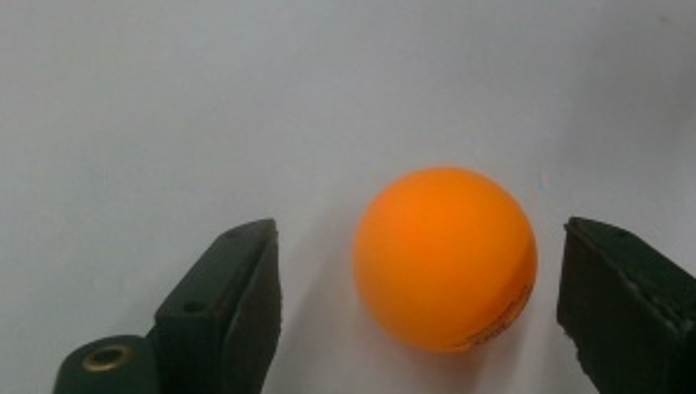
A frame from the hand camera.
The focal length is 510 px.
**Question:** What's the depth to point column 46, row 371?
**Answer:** 11.3 cm

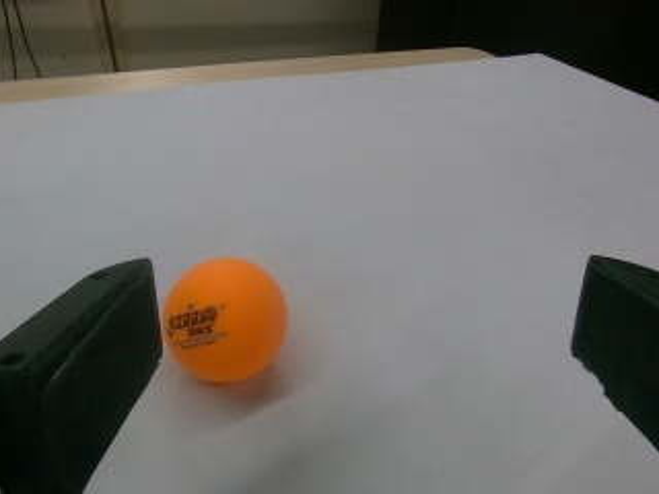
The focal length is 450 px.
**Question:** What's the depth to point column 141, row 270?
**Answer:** 7.9 cm

